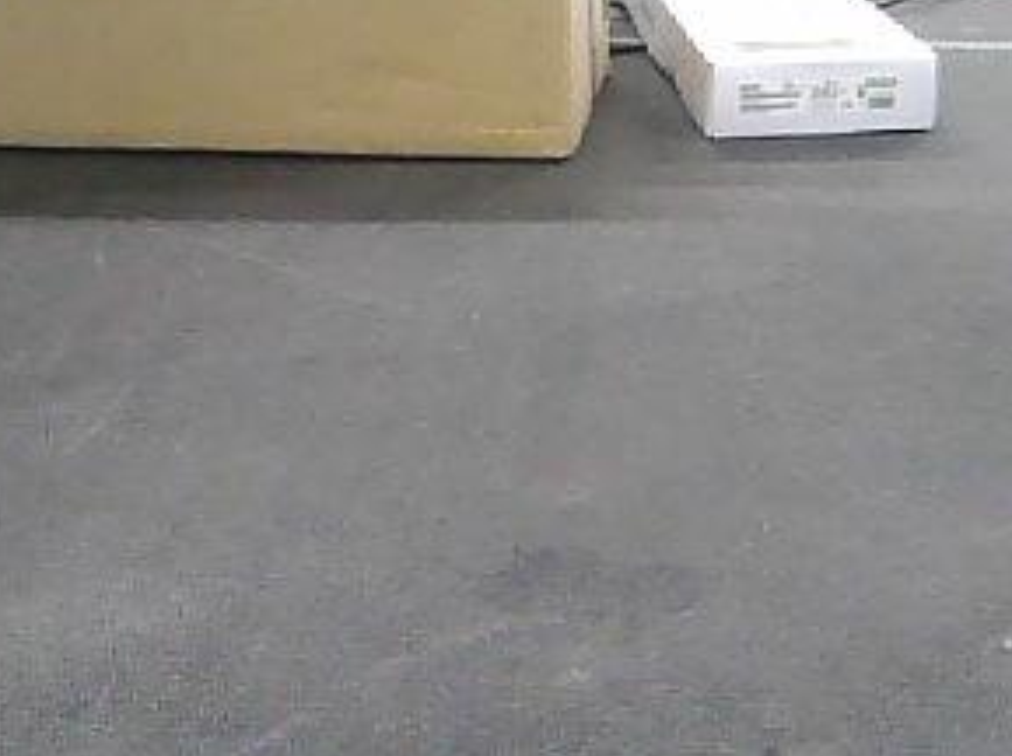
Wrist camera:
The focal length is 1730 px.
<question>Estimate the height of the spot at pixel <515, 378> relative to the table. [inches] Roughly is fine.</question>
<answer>0</answer>
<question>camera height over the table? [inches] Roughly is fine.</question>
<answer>10</answer>
